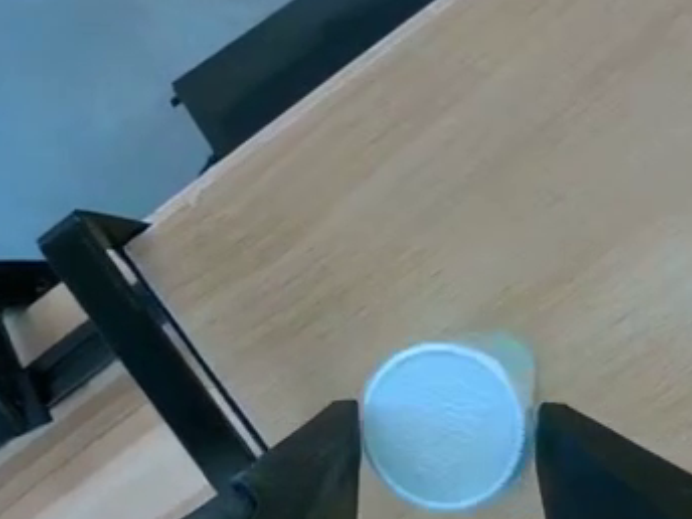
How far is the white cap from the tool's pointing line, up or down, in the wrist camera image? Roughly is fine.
up 1cm
